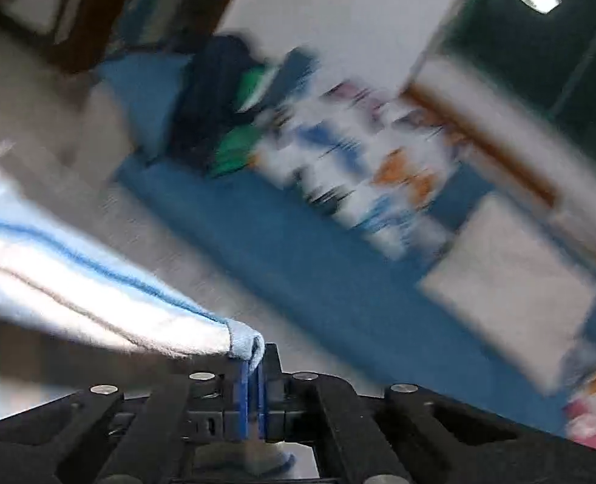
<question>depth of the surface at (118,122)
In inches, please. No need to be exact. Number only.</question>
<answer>40</answer>
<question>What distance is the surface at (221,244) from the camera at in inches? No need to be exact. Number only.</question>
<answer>41</answer>
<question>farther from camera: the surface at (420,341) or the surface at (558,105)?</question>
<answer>surface at (558,105)</answer>
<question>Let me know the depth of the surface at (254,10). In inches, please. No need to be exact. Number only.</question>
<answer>65</answer>
